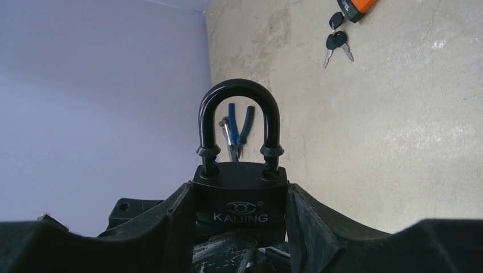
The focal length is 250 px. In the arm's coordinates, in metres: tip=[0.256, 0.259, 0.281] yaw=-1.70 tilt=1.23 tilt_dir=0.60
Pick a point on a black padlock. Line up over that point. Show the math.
Black padlock: pixel (240, 187)
Where the gripper would land: (241, 199)
Error right in the picture: about 0.014 m
Error up in the picture: about 0.010 m
Picture right, in the arm's axes = (cos(yaw), sin(yaw)) = (cos(-1.70), sin(-1.70)) = (-0.129, -0.992)
Picture up, in the arm's axes = (-sin(yaw), cos(yaw)) = (0.992, -0.129)
Move = error right * picture right + error up * picture up = 0.014 * (-0.129, -0.992) + 0.010 * (0.992, -0.129) = (0.008, -0.015) m
New position = tip + move = (0.256, 0.259) + (0.008, -0.015) = (0.264, 0.244) m
Distance to move = sqrt(0.008^2 + (-0.015)^2) = 0.017 m
Already lined up (within 0.02 m)? 0.017 < 0.02, so yes
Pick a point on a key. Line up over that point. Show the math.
Key: pixel (336, 21)
Where the gripper would land: (241, 199)
Error right in the picture: about -0.122 m (measured in the arm's xy plane; from this camera angle, the point appears right of the landing spot)
Error up in the picture: about 0.225 m
Picture right, in the arm's axes = (cos(yaw), sin(yaw)) = (cos(-1.70), sin(-1.70)) = (-0.129, -0.992)
Picture up, in the arm's axes = (-sin(yaw), cos(yaw)) = (0.992, -0.129)
Move = error right * picture right + error up * picture up = -0.122 * (-0.129, -0.992) + 0.225 * (0.992, -0.129) = (0.239, 0.092) m
New position = tip + move = (0.256, 0.259) + (0.239, 0.092) = (0.495, 0.351) m
Distance to move = sqrt(0.239^2 + 0.092^2) = 0.256 m
Already lined up (within 0.02 m)? 0.256 >= 0.02, so no
